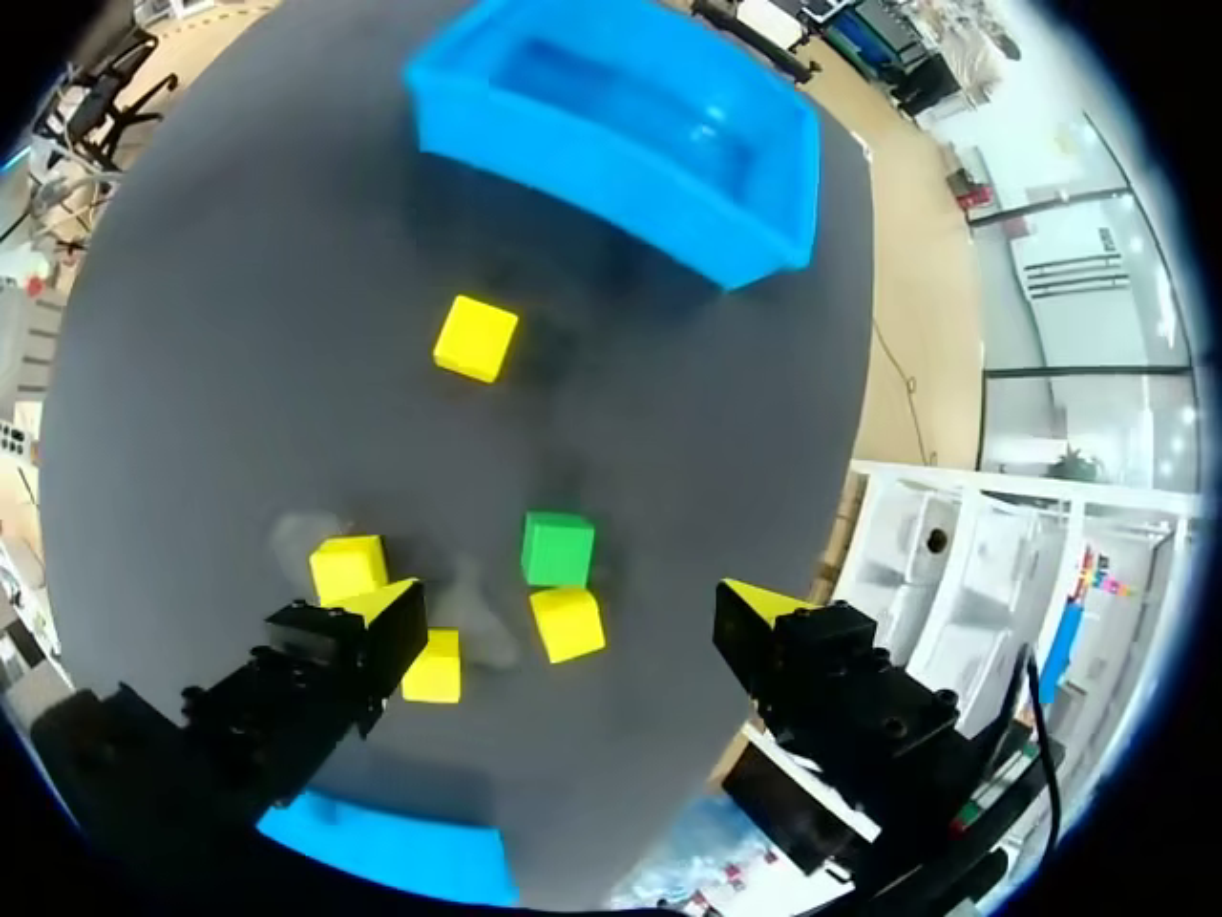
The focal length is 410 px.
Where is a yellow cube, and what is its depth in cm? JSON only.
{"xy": [472, 344], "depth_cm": 16.8}
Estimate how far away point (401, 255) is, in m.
0.180
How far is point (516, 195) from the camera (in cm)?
19.2
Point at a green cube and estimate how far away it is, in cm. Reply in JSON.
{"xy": [558, 543], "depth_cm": 18.2}
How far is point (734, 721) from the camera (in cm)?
25.0
